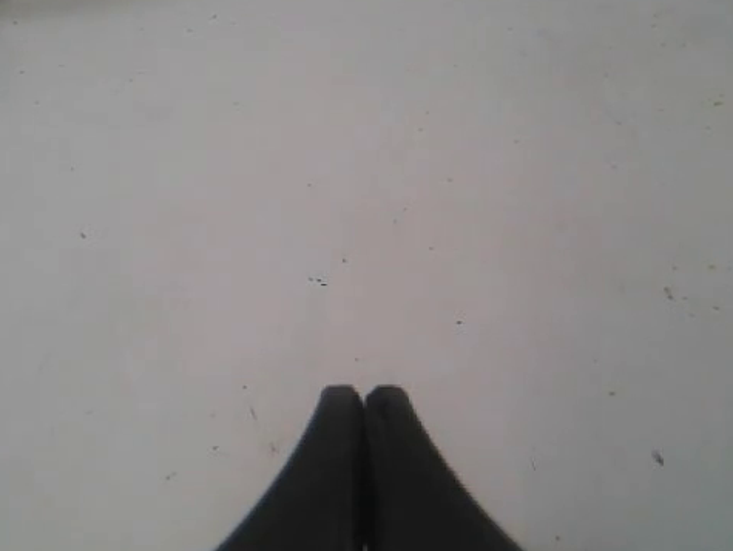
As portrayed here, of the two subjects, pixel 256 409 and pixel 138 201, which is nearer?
pixel 256 409

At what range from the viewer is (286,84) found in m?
0.445

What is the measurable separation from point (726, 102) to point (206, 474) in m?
0.322

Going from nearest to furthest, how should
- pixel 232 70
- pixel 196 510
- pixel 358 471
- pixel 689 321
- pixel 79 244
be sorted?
pixel 358 471
pixel 196 510
pixel 689 321
pixel 79 244
pixel 232 70

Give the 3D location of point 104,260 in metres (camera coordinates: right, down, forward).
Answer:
(-0.117, -0.007, 0.338)

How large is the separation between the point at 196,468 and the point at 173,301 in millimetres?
83

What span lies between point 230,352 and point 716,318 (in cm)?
18.4

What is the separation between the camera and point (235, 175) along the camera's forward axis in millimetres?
379

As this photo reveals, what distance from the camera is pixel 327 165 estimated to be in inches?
14.95

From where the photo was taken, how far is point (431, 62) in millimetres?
452

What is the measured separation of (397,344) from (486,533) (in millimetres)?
213

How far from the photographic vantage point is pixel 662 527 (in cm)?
23.2

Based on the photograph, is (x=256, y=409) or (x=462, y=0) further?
(x=462, y=0)

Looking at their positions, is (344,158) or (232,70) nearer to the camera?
(344,158)

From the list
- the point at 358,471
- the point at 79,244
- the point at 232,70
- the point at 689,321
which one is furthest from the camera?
the point at 232,70

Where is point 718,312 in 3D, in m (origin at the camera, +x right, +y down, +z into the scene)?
(0.133, 0.014, 0.293)

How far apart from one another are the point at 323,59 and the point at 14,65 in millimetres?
202

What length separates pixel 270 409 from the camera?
271 millimetres

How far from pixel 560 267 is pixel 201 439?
0.519 ft

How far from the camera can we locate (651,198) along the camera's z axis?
1.135ft

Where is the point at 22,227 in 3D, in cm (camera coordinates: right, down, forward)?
(-16.3, -2.3, 35.9)

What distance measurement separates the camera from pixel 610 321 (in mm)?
293

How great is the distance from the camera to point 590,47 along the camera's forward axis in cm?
45.4
